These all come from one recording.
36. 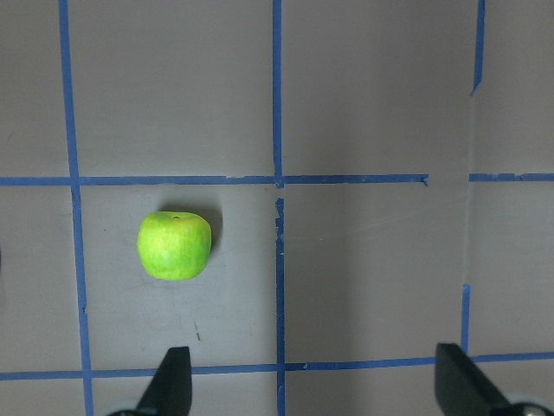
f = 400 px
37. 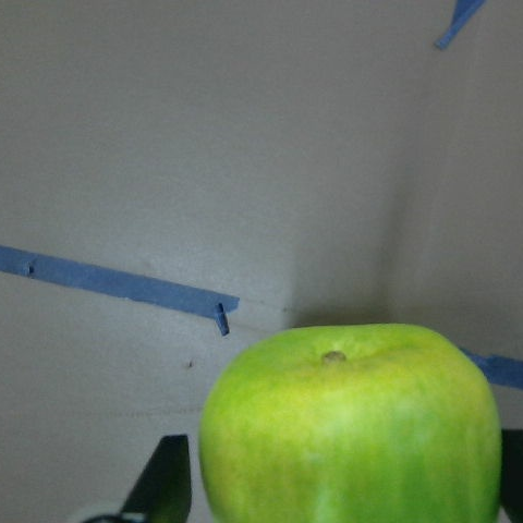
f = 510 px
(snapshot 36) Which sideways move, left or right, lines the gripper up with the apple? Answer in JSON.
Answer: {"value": "left"}
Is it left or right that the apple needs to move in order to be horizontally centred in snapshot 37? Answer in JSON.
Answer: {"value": "left"}
